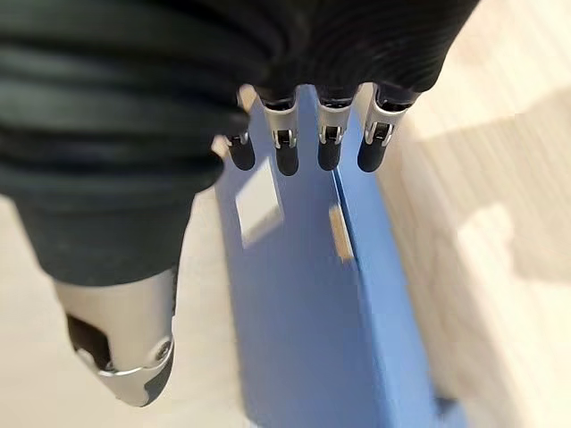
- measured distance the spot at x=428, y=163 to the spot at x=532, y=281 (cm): 10
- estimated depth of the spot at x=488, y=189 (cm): 19
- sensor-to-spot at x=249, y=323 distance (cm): 30
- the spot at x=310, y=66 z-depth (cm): 8
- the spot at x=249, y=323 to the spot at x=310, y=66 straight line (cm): 28
